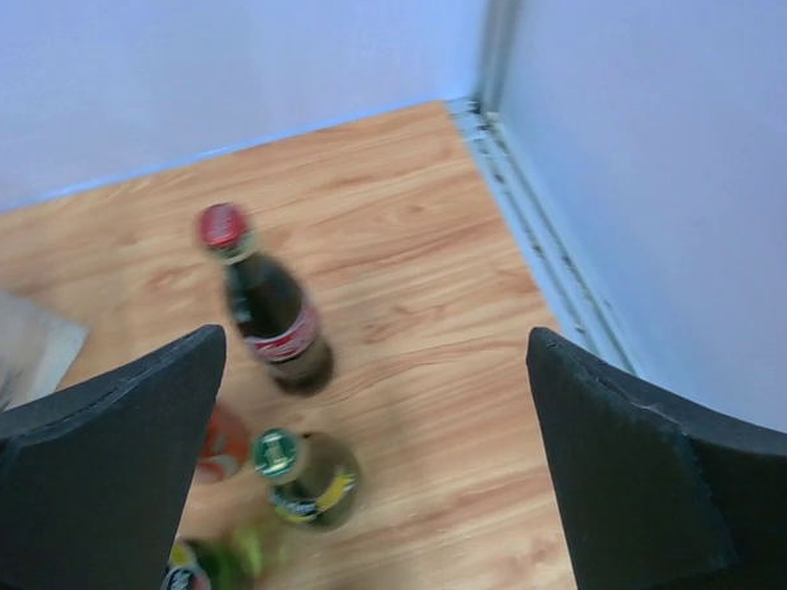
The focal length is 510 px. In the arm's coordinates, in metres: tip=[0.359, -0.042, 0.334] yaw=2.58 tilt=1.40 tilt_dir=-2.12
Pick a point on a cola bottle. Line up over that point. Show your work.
Cola bottle: pixel (276, 317)
Going straight down, the gripper lands at: (404, 490)
Offset right in the image ≈ -0.077 m
Offset up in the image ≈ 0.084 m
Image right, in the arm's axes = (cos(yaw), sin(yaw)) = (cos(2.58), sin(2.58)) = (-0.846, 0.533)
Image up, in the arm's axes = (-sin(yaw), cos(yaw)) = (-0.533, -0.846)
Move = offset right × image right + offset up × image up = -0.077 × (-0.846, 0.533) + 0.084 × (-0.533, -0.846) = (0.020, -0.112) m
Target = tip + move = (0.359, -0.042) + (0.020, -0.112) = (0.379, -0.154) m
Length of the move = √(0.020² + (-0.112)²) = 0.114 m
Lined up before moving (within 0.02 m)? 0.114 ≥ 0.02, so no
